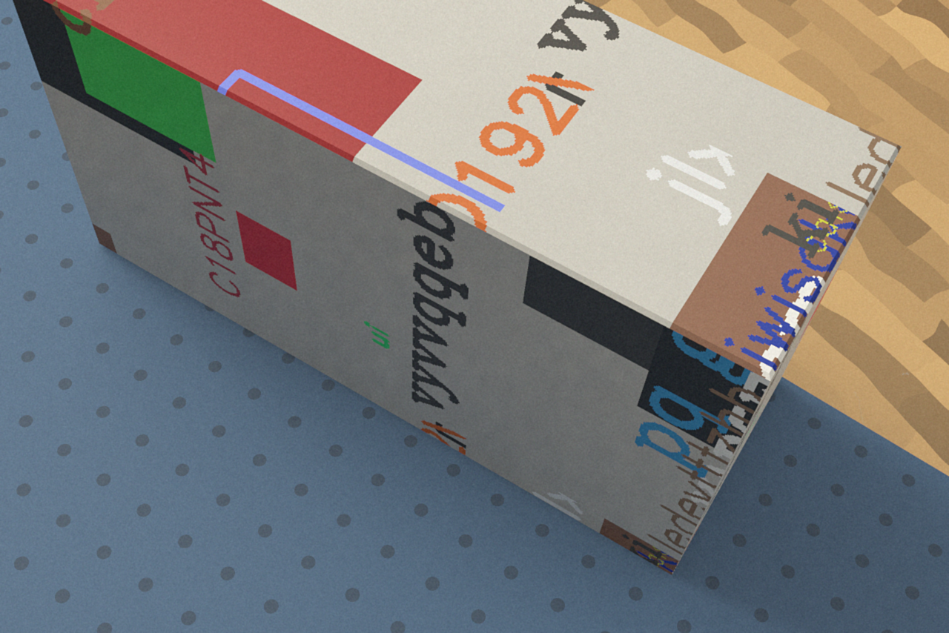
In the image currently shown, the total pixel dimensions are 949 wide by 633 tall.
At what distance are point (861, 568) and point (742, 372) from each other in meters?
0.103

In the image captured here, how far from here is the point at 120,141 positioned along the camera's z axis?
275mm

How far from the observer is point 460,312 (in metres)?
0.248

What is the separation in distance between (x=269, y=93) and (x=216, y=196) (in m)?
0.041

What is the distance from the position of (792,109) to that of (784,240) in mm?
32

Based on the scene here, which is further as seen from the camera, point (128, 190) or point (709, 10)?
point (709, 10)

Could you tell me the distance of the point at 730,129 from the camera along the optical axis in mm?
237

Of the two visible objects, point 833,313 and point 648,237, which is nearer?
point 648,237

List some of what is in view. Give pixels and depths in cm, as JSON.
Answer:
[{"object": "box", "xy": [477, 220], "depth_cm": 22.2}]

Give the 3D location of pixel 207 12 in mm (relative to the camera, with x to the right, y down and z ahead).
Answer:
(-53, -61, 247)

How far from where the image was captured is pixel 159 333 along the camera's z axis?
0.314 metres

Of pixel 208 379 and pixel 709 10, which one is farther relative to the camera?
pixel 709 10

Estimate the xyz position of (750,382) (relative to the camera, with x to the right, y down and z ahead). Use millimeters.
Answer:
(47, 11, 211)

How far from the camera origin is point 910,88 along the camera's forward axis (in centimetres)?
37.3

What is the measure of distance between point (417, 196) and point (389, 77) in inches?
1.14

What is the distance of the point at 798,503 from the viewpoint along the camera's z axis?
0.975 ft

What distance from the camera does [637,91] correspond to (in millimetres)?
241

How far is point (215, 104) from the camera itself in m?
0.241
